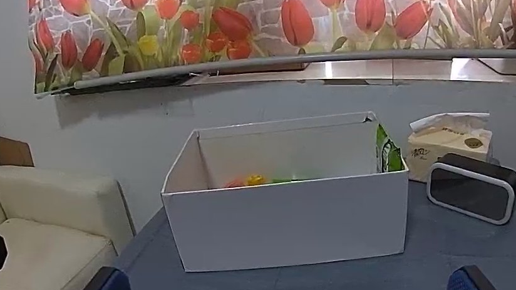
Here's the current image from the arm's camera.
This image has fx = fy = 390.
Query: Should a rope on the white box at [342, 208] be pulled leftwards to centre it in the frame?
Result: yes
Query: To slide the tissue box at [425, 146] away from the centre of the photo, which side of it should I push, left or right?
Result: left
